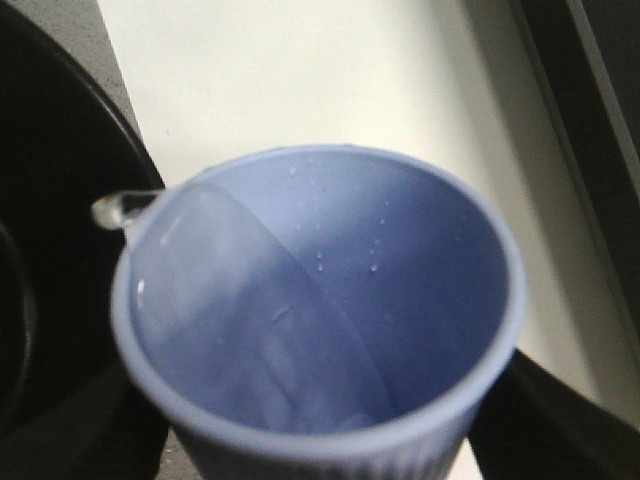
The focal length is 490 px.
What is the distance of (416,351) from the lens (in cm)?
14.9

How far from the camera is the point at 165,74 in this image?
0.427m

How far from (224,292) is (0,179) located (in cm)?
15.8

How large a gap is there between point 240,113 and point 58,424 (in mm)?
357

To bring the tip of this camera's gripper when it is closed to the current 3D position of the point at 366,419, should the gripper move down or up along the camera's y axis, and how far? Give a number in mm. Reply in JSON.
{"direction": "down", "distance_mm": 31}

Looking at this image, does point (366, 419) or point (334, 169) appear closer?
point (334, 169)

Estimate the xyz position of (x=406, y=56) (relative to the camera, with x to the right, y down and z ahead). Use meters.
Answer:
(0.060, -0.125, 0.355)

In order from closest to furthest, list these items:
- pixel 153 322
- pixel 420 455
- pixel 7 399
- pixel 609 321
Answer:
pixel 420 455 < pixel 153 322 < pixel 7 399 < pixel 609 321

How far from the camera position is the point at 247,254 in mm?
141

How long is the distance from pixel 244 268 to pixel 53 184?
13.4 centimetres

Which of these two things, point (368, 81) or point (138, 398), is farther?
point (368, 81)

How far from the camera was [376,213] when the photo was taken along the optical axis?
0.480 feet

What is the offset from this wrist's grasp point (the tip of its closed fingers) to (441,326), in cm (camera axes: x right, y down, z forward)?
(3.2, -0.5, 2.0)

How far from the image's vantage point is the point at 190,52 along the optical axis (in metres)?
0.416

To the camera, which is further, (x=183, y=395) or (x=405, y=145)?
(x=405, y=145)

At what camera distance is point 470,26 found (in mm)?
338

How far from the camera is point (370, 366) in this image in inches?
6.52

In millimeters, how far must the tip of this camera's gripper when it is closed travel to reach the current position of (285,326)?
39

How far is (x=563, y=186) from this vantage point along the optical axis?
331 mm

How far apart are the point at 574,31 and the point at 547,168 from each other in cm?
9.8

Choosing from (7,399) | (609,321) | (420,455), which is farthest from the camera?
(609,321)

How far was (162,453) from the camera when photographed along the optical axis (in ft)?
0.323

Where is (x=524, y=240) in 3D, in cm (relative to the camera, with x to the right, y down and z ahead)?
(14.1, 0.8, 34.5)

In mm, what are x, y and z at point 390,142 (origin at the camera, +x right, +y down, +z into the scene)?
(50, -65, 367)

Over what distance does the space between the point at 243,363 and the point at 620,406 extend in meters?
0.309

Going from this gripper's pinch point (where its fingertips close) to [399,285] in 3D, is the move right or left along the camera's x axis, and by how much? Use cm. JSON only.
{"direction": "right", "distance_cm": 2.2}

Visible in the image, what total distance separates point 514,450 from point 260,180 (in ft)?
0.302
